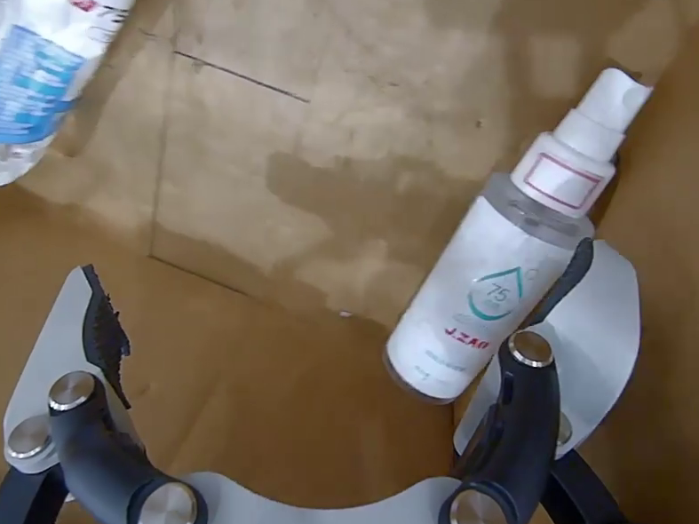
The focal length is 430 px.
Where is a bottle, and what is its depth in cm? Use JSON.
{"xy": [519, 235], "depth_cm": 14.4}
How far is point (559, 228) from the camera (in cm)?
14.2
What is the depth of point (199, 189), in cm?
21.3
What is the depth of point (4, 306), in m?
0.189
